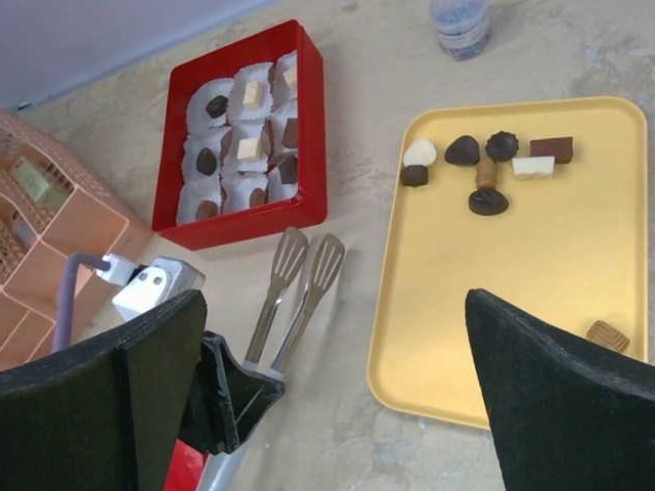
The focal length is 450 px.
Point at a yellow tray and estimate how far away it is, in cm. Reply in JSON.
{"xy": [531, 266], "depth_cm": 39.3}
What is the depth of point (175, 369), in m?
0.12
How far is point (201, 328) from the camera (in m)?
0.14
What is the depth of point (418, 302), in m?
0.43
